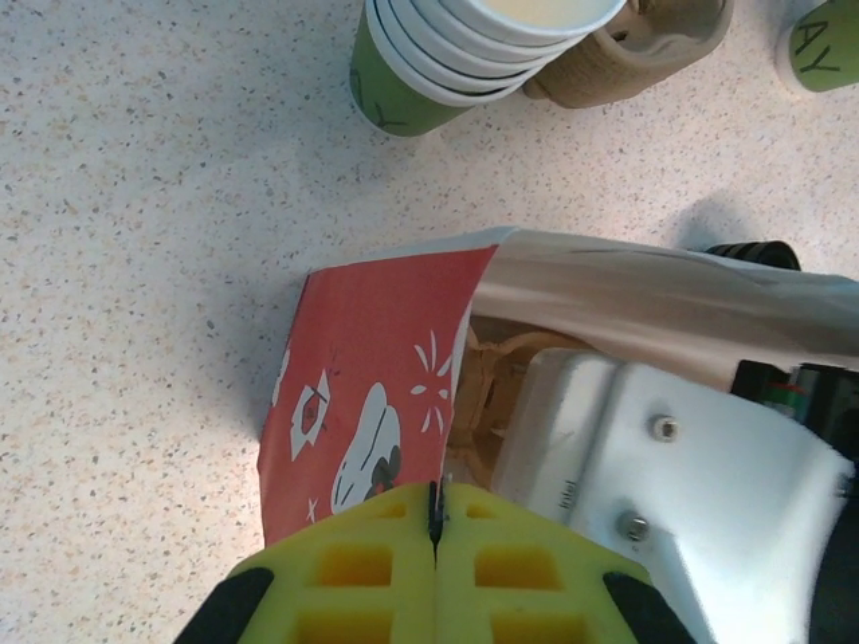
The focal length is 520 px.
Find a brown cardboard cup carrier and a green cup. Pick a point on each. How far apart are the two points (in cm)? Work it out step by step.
Brown cardboard cup carrier: at (654, 39), depth ≈ 28.7 cm
Green cup: at (400, 110), depth ≈ 27.6 cm
Offset across the image ≈ 14.7 cm
Depth offset = 28.7 - 27.6 = 1.1 cm
Total distance = √(offset across the image² + depth offset²) = √(14.7² + 1.1²) = 14.7 cm
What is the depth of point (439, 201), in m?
0.348
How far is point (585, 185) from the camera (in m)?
0.386
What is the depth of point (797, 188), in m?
0.462
